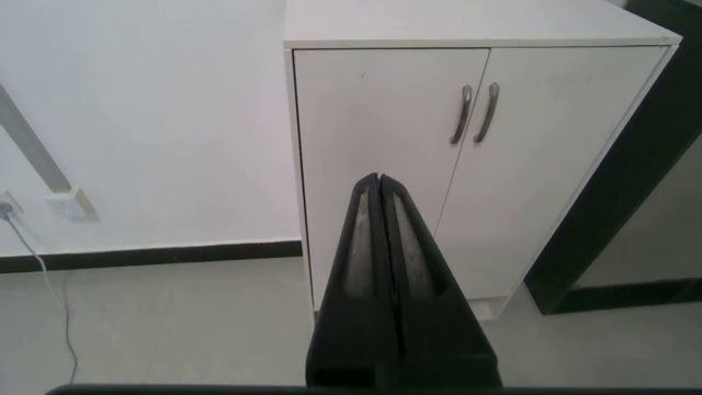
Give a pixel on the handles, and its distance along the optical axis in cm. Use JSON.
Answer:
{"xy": [488, 113], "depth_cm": 55.1}

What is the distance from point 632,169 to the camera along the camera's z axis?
77.0 centimetres

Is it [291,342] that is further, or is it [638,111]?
[291,342]

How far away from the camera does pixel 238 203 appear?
1036 mm

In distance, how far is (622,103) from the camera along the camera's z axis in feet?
1.892

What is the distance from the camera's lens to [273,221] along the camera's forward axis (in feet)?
3.615

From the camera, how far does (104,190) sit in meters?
0.949

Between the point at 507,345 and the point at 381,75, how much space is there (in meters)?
0.941

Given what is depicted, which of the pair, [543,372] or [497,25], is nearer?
[497,25]

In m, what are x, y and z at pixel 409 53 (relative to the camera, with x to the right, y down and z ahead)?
(0.078, -0.194, 0.469)

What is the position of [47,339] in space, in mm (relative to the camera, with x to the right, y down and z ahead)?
(-848, 386, 1007)

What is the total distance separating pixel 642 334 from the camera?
3.720ft

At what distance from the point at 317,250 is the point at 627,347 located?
41.37 inches

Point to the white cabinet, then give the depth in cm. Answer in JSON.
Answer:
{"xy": [461, 165], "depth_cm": 62.8}

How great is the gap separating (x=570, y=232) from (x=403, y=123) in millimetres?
689

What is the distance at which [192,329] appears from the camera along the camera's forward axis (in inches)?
40.97

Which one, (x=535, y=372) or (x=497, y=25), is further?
(x=535, y=372)

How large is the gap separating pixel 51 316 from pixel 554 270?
147.3 cm

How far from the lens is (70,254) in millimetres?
1101
